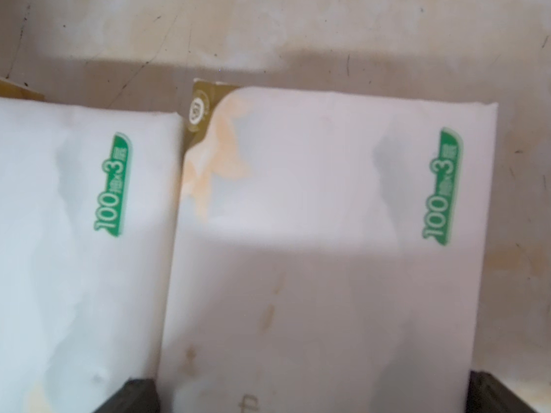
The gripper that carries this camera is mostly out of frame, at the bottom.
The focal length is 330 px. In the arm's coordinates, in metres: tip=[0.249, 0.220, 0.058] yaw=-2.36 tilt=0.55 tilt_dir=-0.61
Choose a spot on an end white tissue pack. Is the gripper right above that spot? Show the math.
End white tissue pack: pixel (334, 202)
Where the gripper would land: (307, 403)
Gap right in the picture ≈ 0.008 m
Gap up in the picture ≈ 0.054 m
Picture right, in the arm's axes = (cos(yaw), sin(yaw)) = (cos(-2.36), sin(-2.36)) = (-0.710, -0.704)
Picture up, in the arm's axes = (-sin(yaw), cos(yaw)) = (0.704, -0.710)
Move = gap right · picture right + gap up · picture up = 0.008 · (-0.710, -0.704) + 0.054 · (0.704, -0.710) = (0.032, -0.044) m
New position = tip + move = (0.249, 0.220) + (0.032, -0.044) = (0.281, 0.176) m
Distance to move = √(0.032² + (-0.044)²) = 0.054 m
Lined up (within 0.02 m)? 0.054 ≥ 0.02, so no
